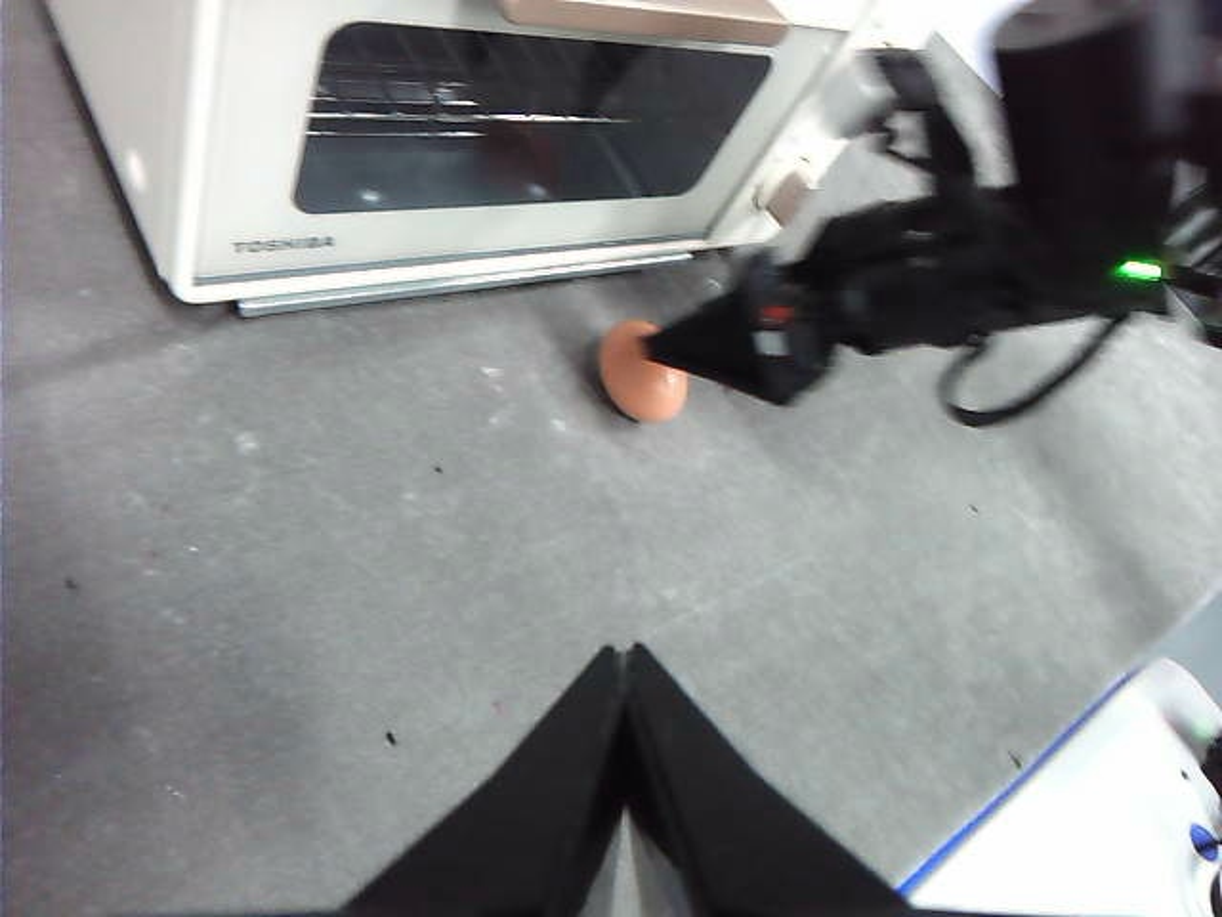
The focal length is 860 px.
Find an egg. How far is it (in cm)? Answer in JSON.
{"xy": [638, 375], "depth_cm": 44.7}
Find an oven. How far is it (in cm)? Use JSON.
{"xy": [230, 153], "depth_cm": 30.5}
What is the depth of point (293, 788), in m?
0.299
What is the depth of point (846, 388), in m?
0.566
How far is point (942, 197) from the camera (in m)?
0.362
